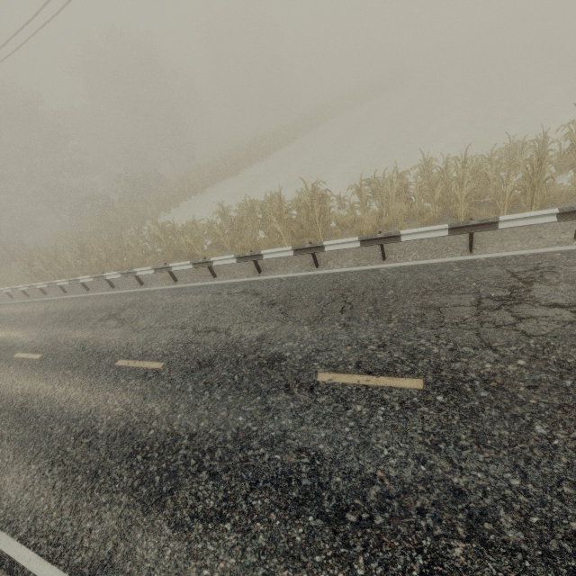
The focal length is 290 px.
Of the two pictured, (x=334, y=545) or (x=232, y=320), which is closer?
(x=334, y=545)

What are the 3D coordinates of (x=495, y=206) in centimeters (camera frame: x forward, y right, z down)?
(827, 595, -234)

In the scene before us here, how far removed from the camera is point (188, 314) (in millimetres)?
8758

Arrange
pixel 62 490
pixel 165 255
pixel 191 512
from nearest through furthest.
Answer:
pixel 191 512 < pixel 62 490 < pixel 165 255

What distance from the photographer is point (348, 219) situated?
1047 cm

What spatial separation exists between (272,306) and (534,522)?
19.3 ft

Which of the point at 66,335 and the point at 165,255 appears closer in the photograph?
the point at 66,335

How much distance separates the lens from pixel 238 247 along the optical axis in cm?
1180

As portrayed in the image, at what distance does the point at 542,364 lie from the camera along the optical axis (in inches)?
165

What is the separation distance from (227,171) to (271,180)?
622 cm

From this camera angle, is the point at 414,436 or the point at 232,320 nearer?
the point at 414,436

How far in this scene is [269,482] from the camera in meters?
4.17

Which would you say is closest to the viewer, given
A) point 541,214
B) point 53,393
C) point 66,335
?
point 541,214

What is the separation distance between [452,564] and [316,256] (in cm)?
763

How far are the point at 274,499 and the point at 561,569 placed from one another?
305 centimetres

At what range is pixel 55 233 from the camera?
3369 cm

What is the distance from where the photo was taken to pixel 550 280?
17.7ft

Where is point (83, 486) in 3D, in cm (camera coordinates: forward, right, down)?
(520, -370, 359)

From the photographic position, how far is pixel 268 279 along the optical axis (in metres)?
9.02
